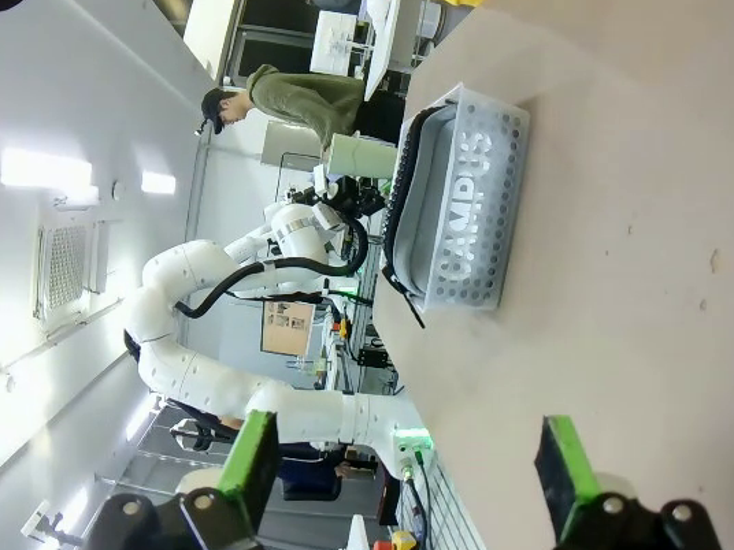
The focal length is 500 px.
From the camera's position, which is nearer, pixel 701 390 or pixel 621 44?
pixel 701 390

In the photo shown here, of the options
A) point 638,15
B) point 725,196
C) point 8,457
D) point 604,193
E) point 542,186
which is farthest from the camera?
point 8,457

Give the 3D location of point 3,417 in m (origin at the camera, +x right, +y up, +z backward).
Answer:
(-2.488, -0.975, -2.680)

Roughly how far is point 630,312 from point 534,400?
158 millimetres

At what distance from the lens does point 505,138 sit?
17.52 inches

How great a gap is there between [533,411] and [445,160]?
25.2 centimetres

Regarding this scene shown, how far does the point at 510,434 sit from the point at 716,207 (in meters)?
0.306

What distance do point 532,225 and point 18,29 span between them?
3.764 meters

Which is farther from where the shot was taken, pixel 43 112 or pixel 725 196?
pixel 43 112

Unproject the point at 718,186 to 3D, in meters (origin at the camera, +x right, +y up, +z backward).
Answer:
(0.180, 0.045, -0.209)

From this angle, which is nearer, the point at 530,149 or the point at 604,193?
the point at 604,193

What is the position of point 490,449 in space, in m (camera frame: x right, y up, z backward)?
(0.116, -0.164, -0.441)

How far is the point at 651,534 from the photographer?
0.085 metres

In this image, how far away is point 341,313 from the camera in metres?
2.433

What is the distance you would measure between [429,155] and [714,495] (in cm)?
38.8

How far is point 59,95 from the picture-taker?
3.235 meters

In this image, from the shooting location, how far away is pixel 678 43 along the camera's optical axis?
9.20 inches

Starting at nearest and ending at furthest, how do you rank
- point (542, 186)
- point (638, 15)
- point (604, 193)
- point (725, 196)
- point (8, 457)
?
point (725, 196), point (638, 15), point (604, 193), point (542, 186), point (8, 457)

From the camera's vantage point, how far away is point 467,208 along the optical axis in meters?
0.445

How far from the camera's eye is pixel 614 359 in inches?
12.33

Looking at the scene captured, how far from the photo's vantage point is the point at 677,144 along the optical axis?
9.67 inches

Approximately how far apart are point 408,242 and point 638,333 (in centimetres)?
24.2

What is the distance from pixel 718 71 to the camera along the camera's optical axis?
200 mm
